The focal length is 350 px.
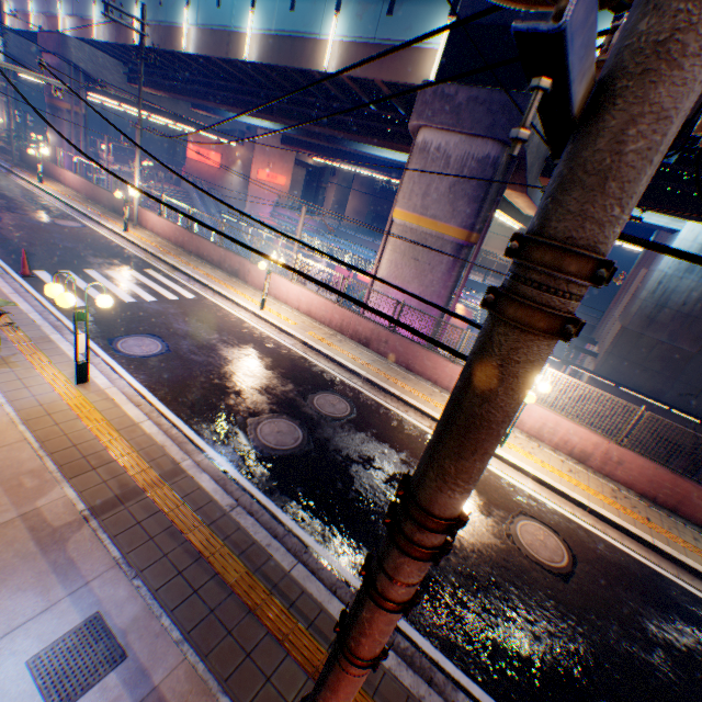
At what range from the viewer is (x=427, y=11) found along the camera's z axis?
12305 mm

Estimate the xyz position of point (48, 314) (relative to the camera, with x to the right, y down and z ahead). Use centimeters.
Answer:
(-850, -103, 987)

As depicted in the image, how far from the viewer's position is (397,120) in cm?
1702

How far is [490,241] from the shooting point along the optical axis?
5084 cm

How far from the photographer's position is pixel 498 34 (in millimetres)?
10719

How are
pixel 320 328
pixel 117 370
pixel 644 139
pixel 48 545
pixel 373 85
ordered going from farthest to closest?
pixel 373 85 > pixel 320 328 > pixel 117 370 > pixel 48 545 > pixel 644 139

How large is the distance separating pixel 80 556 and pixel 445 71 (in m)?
15.5

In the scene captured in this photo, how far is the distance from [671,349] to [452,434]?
73.2ft

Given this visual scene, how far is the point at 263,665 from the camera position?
162 inches

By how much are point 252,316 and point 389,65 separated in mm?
10943

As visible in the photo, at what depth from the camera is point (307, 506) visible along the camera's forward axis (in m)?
6.55

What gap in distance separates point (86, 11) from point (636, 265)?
40810mm

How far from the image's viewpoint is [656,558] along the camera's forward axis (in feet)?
26.0

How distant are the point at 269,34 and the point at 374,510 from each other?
20.2 meters

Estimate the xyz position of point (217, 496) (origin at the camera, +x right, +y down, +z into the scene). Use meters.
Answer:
(-2.26, 2.46, 5.95)

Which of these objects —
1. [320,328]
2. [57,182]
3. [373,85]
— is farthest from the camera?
[57,182]

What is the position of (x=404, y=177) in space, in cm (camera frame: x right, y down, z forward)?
(206, -674, 1361)

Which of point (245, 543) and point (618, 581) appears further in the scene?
point (618, 581)

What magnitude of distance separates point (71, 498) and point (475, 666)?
6.32 meters

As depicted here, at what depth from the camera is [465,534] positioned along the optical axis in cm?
701

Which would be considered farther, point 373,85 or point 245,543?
point 373,85

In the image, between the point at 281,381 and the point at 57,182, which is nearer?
the point at 281,381

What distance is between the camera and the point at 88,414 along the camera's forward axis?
22.2 ft
